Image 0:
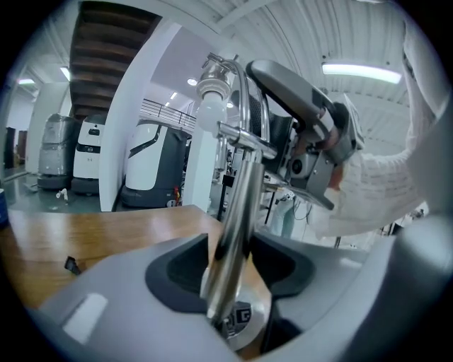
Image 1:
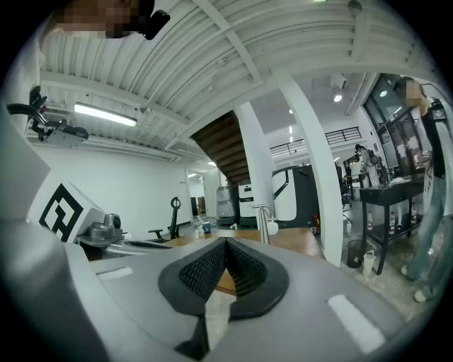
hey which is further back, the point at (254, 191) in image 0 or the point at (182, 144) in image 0 the point at (182, 144) in image 0
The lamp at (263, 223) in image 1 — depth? 0.375 metres
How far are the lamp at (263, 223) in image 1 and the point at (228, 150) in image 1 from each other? 2.504 metres
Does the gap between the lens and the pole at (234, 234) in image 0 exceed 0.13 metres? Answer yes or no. no
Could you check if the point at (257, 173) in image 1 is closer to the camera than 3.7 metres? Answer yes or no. yes
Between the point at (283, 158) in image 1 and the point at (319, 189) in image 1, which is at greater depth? the point at (283, 158) in image 1
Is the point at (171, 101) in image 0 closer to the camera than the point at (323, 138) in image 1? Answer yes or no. no
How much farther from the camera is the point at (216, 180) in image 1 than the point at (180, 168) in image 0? 2.537 metres
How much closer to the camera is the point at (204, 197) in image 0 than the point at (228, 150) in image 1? 1.601 metres
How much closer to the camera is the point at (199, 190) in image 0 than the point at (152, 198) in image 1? 1.623 metres
